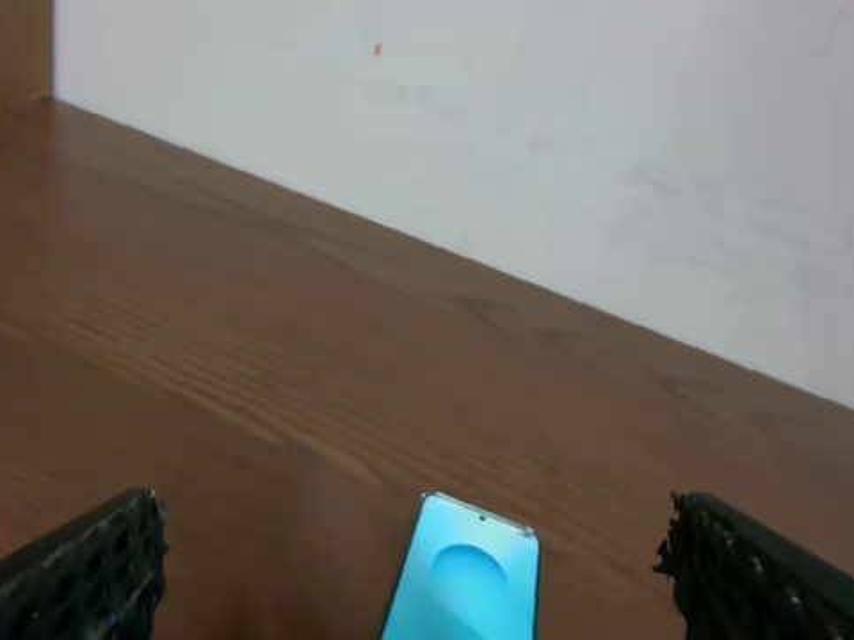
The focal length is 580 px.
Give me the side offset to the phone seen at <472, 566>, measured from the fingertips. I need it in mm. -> Right by 29 millimetres.
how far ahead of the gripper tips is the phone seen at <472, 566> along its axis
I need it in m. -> 0.134 metres.
